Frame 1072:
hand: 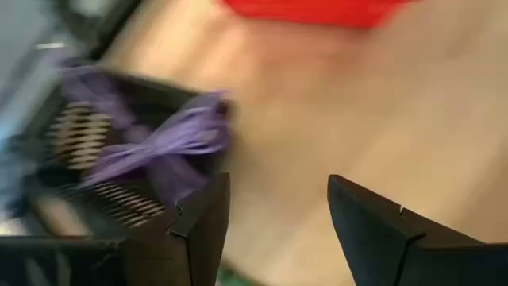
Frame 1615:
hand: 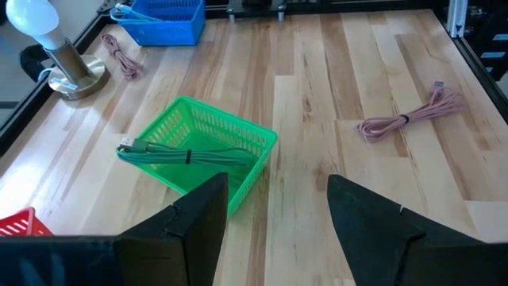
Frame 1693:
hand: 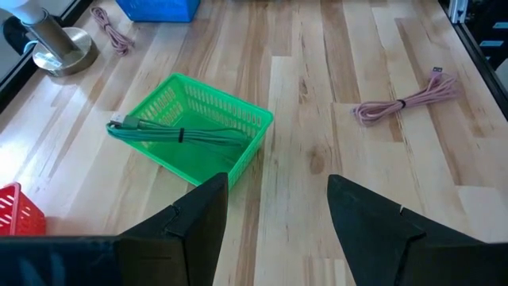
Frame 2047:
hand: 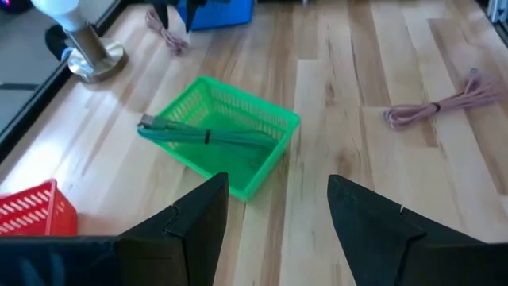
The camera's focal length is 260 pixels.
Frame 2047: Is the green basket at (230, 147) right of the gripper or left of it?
Left.

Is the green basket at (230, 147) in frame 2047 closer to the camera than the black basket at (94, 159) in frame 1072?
No.

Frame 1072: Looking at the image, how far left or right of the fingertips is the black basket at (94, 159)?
Left by 16.4 centimeters.

